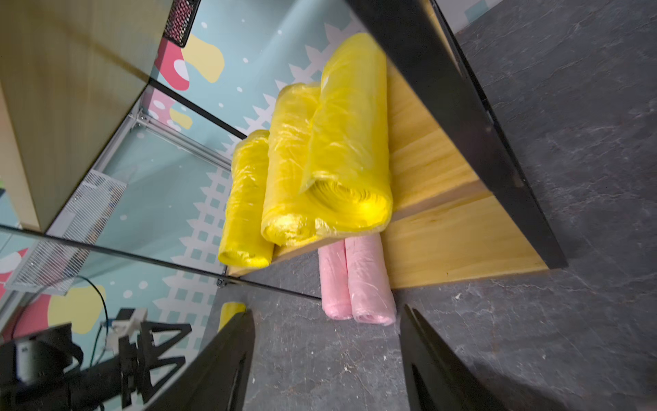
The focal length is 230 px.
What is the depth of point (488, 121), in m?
0.079
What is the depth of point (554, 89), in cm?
25.8
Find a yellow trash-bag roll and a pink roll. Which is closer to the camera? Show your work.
Yellow trash-bag roll: at (245, 250), depth ≈ 19.8 cm
Pink roll: at (373, 301), depth ≈ 25.8 cm
Compare the depths: 19.8 < 25.8
Answer: yellow trash-bag roll
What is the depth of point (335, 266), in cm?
32.2
